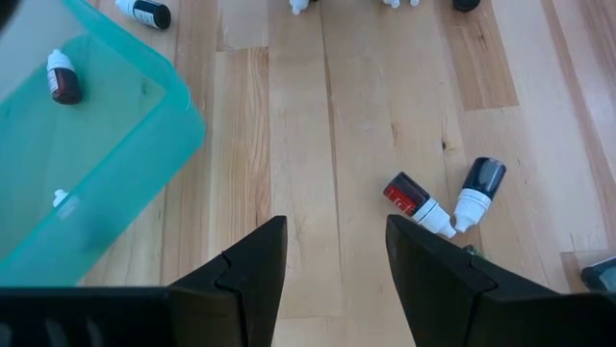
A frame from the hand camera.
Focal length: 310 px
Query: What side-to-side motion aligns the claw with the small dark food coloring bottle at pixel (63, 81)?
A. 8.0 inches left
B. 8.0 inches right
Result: A
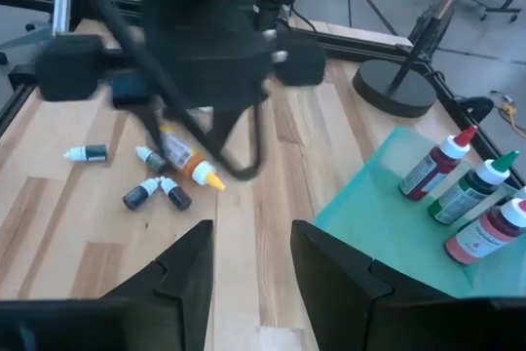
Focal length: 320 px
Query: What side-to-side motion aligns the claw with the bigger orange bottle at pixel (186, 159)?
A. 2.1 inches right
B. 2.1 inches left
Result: B
